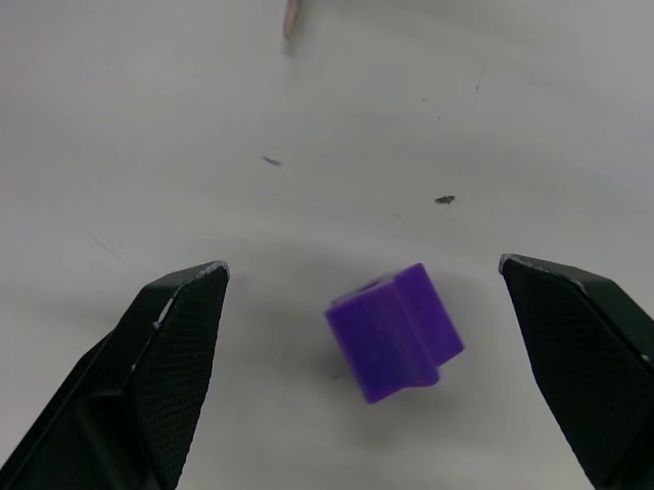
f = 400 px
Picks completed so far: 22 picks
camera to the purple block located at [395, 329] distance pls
0.100 m
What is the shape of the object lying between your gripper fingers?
Blocky, with a stepped profile
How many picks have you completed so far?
I have completed 22 picks so far.
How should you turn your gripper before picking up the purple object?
Rotate to align with its flat sides
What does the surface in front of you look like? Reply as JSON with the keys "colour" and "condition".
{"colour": "whitish grey", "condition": "flat, with a few dark specks and marks"}
